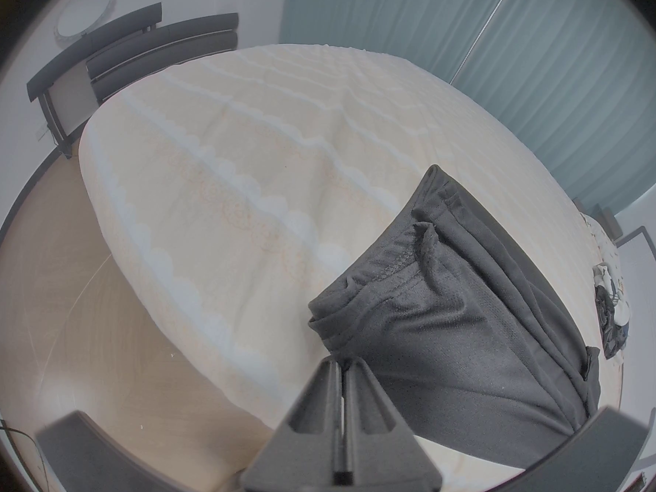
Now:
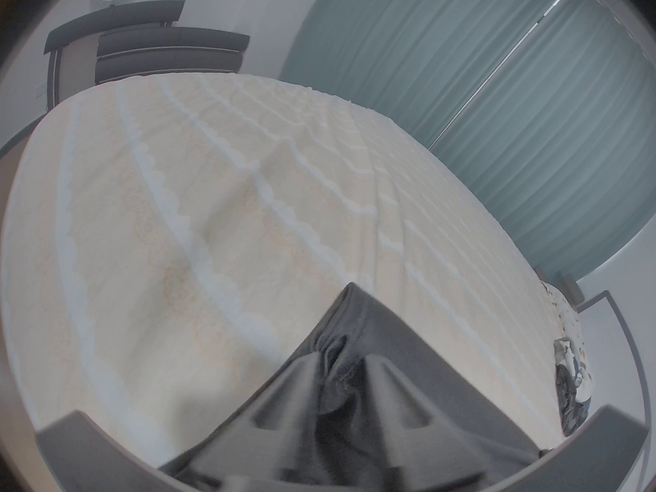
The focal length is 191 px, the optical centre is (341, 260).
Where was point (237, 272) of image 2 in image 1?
[361, 167]
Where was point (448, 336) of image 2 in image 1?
[497, 218]
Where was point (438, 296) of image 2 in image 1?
[485, 192]
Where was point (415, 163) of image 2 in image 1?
[443, 98]
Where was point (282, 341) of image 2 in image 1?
[400, 202]
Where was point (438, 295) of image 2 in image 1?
[485, 192]
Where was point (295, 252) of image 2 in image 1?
[388, 157]
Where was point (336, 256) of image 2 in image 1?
[412, 160]
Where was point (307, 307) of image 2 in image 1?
[407, 186]
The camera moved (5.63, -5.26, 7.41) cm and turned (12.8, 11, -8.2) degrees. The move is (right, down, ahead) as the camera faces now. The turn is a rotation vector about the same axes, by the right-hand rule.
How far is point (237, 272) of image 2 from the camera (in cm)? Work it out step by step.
Same point in image 1: (361, 167)
Lens distortion: too large to triangulate
Estimated depth ≈ 10.5 cm
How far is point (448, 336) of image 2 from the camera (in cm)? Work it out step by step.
Same point in image 1: (497, 218)
Lens distortion: too large to triangulate
Estimated depth ≈ 16.5 cm
